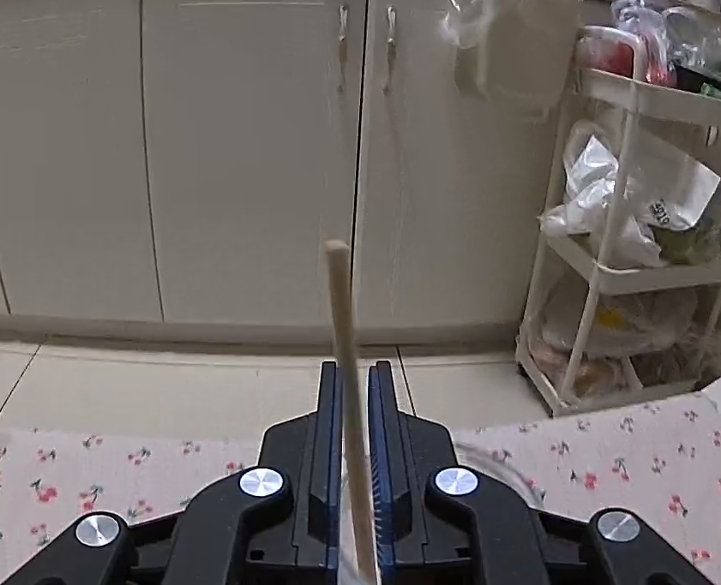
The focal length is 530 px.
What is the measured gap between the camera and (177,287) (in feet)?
3.221

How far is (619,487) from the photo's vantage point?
0.937 ft

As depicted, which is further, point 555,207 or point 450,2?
point 555,207

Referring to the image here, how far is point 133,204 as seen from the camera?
884 mm

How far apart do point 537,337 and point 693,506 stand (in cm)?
71.9

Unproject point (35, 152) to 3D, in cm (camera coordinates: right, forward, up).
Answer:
(-59.2, 80.6, 24.3)

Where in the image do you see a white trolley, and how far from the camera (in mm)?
(634, 244), 718 mm

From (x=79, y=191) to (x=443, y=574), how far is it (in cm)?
97.2

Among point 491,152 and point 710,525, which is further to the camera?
point 491,152

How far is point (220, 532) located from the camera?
70mm

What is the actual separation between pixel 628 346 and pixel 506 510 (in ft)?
3.008

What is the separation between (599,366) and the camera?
0.882m

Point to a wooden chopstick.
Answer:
(347,373)

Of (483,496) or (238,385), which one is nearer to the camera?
(483,496)

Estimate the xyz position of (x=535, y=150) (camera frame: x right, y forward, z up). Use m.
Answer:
(0.308, 0.868, 0.244)

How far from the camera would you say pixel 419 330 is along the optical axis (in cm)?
107.6

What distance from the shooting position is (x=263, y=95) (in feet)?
2.658

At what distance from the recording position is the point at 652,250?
722mm

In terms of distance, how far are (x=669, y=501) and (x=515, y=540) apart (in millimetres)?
281
